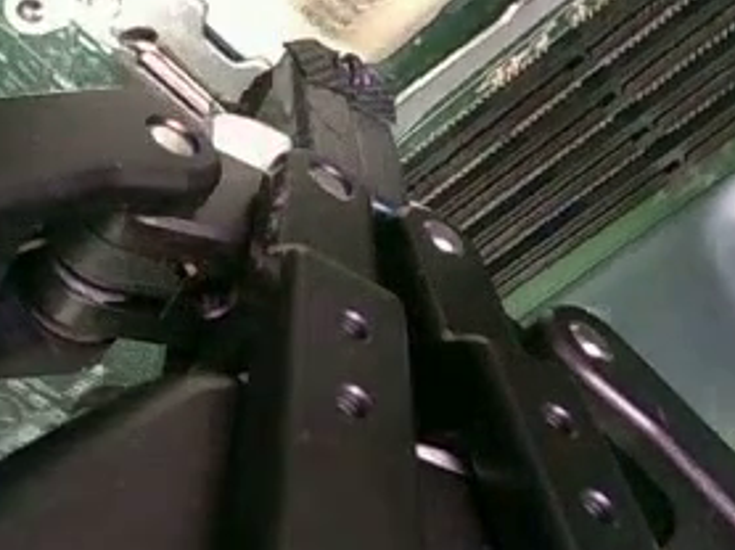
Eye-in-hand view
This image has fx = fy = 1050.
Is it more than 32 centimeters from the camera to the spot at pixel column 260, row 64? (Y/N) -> N
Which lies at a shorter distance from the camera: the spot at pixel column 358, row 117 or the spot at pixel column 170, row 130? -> the spot at pixel column 170, row 130
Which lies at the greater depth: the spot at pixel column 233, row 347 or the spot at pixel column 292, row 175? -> the spot at pixel column 292, row 175
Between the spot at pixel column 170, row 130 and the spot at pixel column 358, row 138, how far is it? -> 3.4 centimeters
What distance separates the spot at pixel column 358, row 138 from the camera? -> 14.3 centimeters
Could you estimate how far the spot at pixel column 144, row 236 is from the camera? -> 10.7 centimeters
